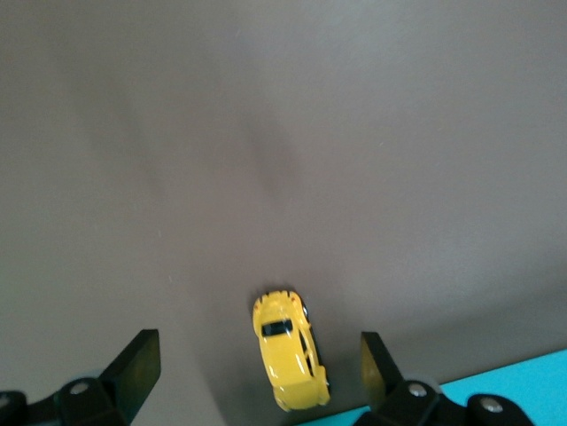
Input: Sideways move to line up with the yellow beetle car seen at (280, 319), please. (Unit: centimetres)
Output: right by 0.8 cm
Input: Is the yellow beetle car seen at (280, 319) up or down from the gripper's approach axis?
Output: down
